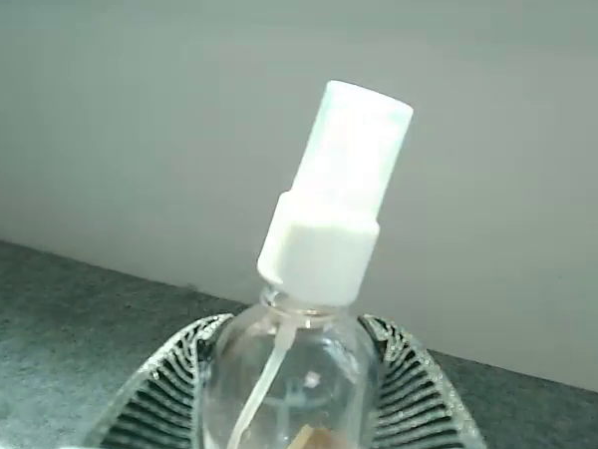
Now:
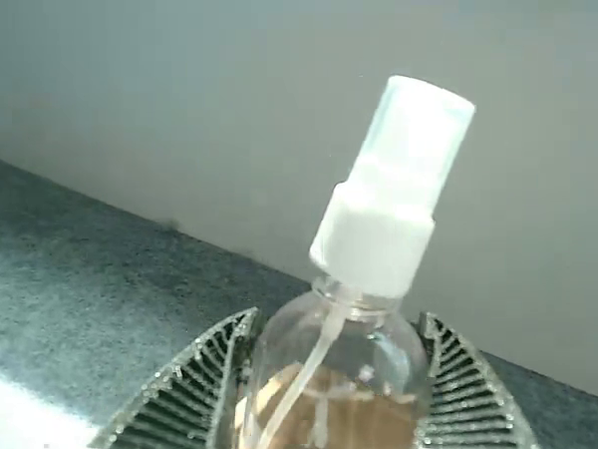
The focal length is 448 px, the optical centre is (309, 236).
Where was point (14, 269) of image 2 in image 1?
[59, 363]
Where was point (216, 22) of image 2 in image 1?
[196, 106]
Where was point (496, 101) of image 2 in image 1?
[461, 140]
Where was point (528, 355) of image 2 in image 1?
[537, 364]
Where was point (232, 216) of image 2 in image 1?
[242, 271]
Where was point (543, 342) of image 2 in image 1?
[549, 351]
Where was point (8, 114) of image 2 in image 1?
[32, 209]
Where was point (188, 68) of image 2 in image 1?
[180, 149]
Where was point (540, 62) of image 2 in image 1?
[495, 100]
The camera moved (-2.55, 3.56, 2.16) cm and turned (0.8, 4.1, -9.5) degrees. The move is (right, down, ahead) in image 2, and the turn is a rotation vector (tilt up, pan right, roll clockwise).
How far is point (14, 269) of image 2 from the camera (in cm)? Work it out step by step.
In image 1: (59, 363)
Lens distortion: small
Corrected for the turn = (59, 363) rotated by (-0.8, -4.1, 9.5) degrees = (-5, 328)
Parallax in y = 328 - 269 = 59 px
Pixels from centre = 328 - 236 = 92 px
Depth = (focal length * move down - pixels from centre * move ahead) / parallax = (448 * 3.56 - 92 * 2.16) / 59 = (1594.88 - 198.72) / 59 = 1396.16 / 59 = 23.7 cm
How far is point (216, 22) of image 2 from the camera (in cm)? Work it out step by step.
In image 1: (196, 106)
Lens distortion: small
Corrected for the turn = (196, 106) rotated by (-0.8, -4.1, 9.5) degrees = (185, 91)
Parallax in y = 91 - 22 = 69 px
Pixels from centre = 91 - 236 = -145 px
Depth = (focal length * move down - pixels from centre * move ahead) / parallax = (448 * 3.56 - (-145) * 2.16) / 69 = (1594.88 - (-313.2)) / 69 = 1908.08 / 69 = 27.7 cm
